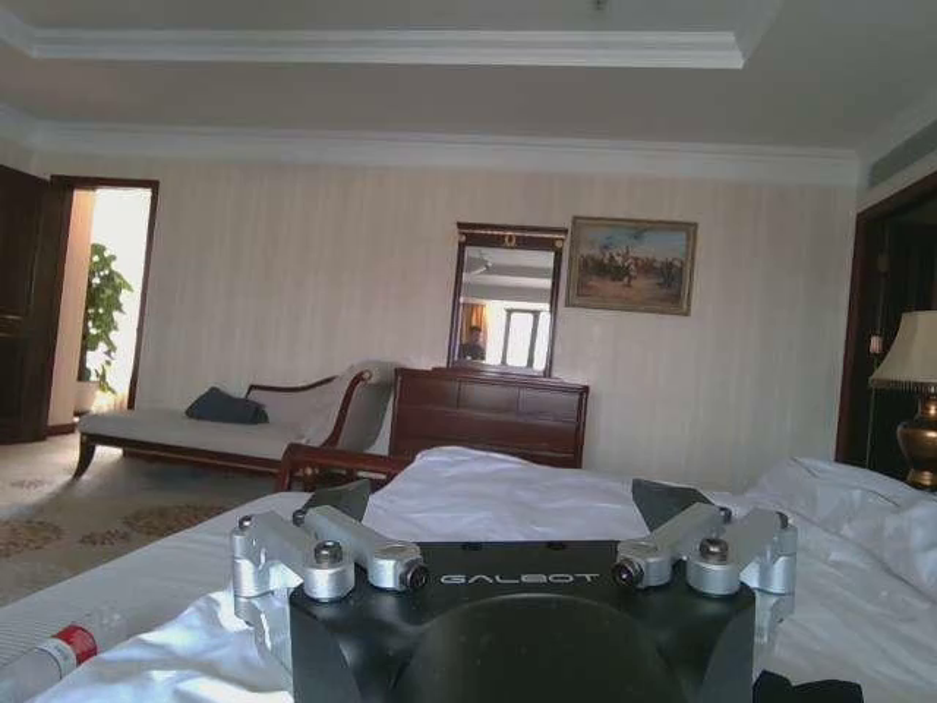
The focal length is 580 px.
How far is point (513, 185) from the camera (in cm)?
373.0
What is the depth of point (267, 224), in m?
3.972
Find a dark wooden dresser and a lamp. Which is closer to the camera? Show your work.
Dark wooden dresser: pixel (529, 418), depth ≈ 323.7 cm
Lamp: pixel (909, 366), depth ≈ 219.1 cm
Compare the depths: 219.1 < 323.7
Closer: lamp
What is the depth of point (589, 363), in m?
3.617
